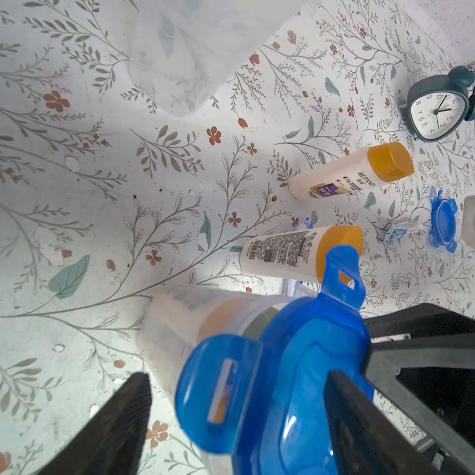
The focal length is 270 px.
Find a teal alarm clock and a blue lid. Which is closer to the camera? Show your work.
Teal alarm clock: pixel (441, 103), depth ≈ 42.6 cm
Blue lid: pixel (251, 411), depth ≈ 9.5 cm
Depths: 9.5 < 42.6
Answer: blue lid
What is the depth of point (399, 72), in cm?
44.7
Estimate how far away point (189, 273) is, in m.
0.233
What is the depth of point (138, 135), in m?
0.216
